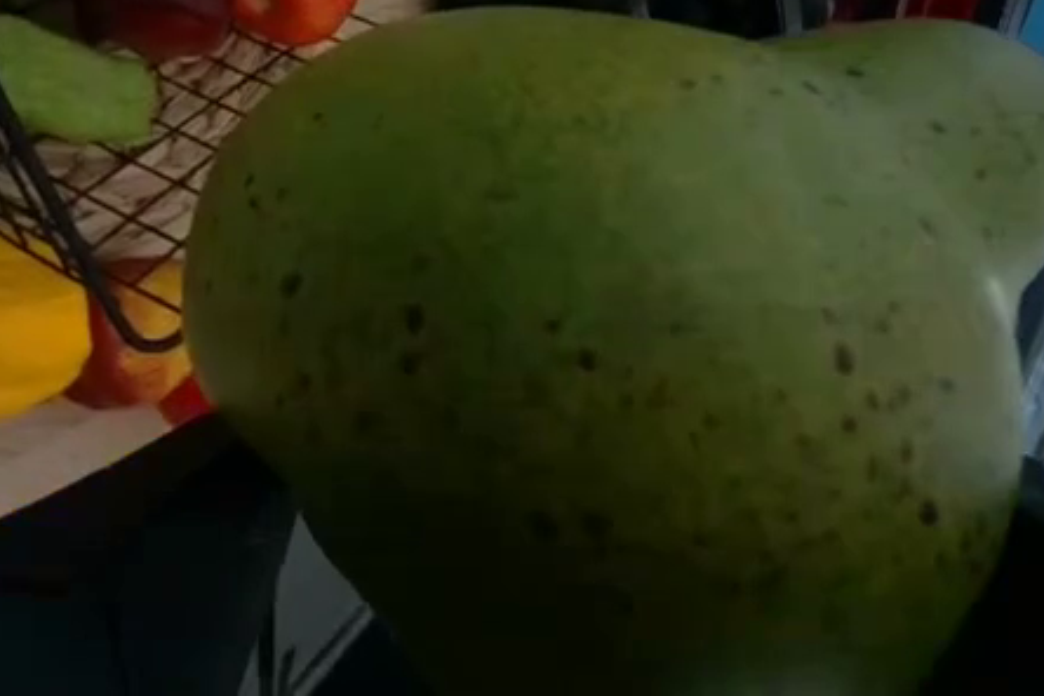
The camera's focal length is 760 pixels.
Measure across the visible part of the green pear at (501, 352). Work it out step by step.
True size ~ 7.8 cm
Edge pixels: (192, 343), (1017, 368)
Size in the image = sqrt((1017 - 192)**2 + (368 - 343)**2) = 825 px
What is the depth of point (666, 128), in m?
0.065
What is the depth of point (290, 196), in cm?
7.2
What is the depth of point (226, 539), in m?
0.079
